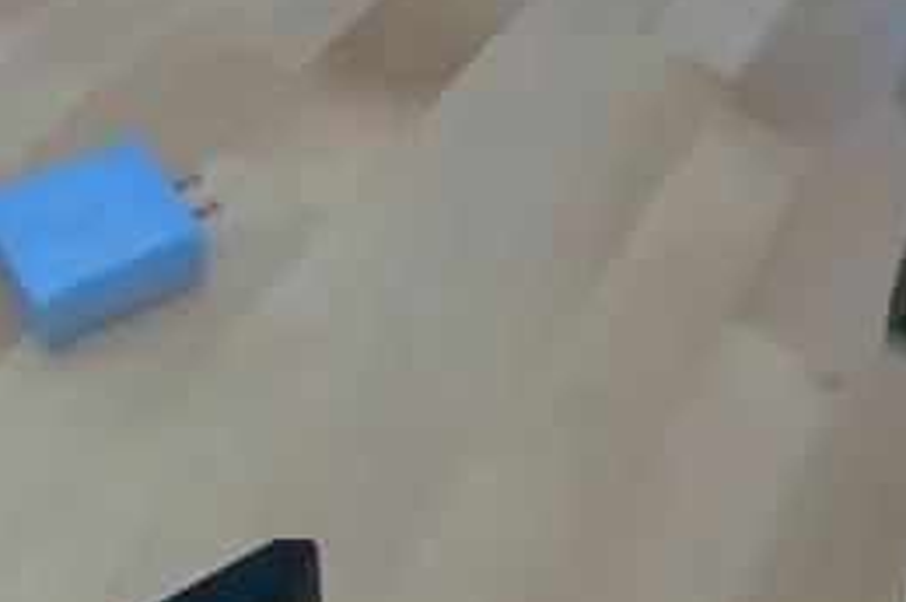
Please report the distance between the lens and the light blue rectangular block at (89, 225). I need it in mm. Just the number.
349
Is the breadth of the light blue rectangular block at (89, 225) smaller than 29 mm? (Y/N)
N
